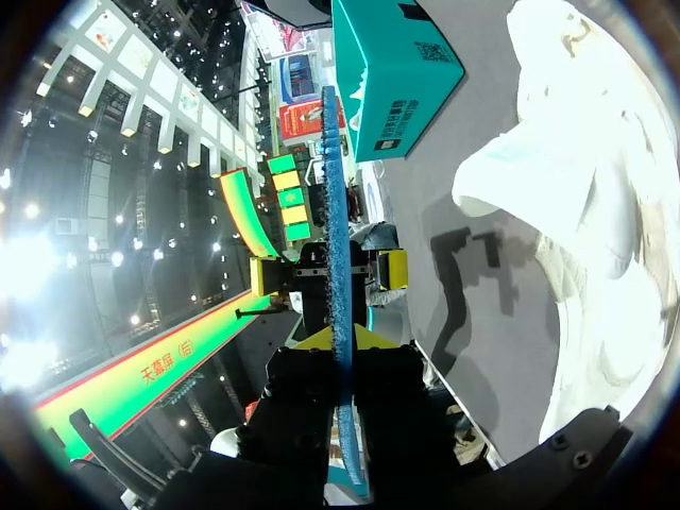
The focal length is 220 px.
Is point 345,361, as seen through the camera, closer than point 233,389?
Yes

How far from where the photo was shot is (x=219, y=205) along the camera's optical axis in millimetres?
6579

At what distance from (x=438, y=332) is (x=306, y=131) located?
7.61 m

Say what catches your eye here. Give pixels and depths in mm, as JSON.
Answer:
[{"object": "insole", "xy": [339, 245], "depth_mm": 81}]

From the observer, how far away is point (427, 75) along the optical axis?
0.734 ft

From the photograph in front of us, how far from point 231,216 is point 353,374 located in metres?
8.00

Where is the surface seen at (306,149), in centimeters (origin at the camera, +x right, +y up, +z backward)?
(-133.7, 330.9, -727.8)

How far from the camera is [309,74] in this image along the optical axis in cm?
623.8

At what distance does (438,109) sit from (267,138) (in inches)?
357.60

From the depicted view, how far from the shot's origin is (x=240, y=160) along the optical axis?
741.7 centimetres

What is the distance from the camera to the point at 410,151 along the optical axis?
517mm

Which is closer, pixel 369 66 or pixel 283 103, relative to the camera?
pixel 369 66

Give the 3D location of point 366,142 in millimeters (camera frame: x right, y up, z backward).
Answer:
(44, 213, -438)

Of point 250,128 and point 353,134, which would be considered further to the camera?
point 250,128

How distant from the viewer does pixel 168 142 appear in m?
4.09

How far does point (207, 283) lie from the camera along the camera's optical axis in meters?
5.75

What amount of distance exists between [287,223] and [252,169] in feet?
8.55

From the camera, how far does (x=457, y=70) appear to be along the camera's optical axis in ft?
0.68
